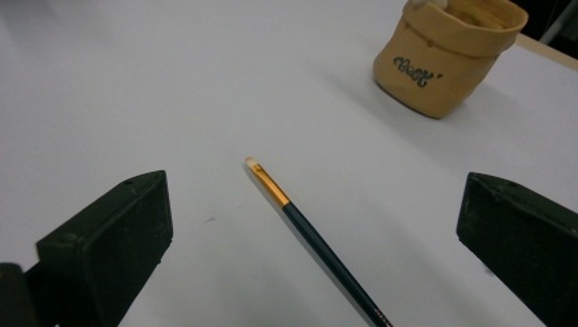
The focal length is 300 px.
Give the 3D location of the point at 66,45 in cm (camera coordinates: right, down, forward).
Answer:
(-19.8, -10.5, 26.1)

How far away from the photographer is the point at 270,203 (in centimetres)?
18.2

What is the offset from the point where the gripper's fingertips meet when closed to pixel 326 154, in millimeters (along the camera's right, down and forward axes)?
(18, -12, 98)

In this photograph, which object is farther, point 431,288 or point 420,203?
point 420,203

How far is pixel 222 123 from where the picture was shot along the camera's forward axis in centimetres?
22.0

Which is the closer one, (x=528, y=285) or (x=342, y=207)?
(x=528, y=285)

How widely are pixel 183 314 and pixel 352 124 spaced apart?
0.554ft

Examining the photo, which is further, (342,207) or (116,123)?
(116,123)

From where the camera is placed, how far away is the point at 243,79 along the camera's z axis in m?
0.254

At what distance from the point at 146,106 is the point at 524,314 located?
0.270 metres

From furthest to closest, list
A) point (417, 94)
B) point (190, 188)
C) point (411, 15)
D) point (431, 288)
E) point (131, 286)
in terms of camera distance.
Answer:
point (417, 94) > point (411, 15) > point (190, 188) > point (431, 288) > point (131, 286)

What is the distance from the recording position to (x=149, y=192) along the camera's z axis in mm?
75

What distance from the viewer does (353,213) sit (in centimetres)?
18.3

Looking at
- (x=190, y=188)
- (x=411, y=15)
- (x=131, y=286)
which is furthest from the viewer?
(x=411, y=15)

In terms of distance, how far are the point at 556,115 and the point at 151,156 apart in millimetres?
336

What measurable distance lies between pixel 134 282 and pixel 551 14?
75.21 inches

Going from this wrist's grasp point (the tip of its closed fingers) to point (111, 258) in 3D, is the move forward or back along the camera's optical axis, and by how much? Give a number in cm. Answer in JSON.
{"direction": "back", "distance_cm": 5.2}

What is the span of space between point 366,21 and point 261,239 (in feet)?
0.948

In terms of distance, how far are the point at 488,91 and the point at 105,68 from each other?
341 millimetres

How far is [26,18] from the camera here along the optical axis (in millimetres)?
281

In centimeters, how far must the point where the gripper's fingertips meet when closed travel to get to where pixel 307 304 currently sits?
7.4

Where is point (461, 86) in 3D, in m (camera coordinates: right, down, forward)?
(0.126, -0.056, 0.215)

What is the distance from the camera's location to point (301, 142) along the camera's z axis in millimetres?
215

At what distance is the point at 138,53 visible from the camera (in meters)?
0.264

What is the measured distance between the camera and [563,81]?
0.296 m

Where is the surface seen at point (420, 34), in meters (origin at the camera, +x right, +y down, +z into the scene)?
(0.093, -0.091, 0.208)

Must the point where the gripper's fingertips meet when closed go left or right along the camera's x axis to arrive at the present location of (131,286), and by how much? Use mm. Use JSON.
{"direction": "left", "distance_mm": 45}
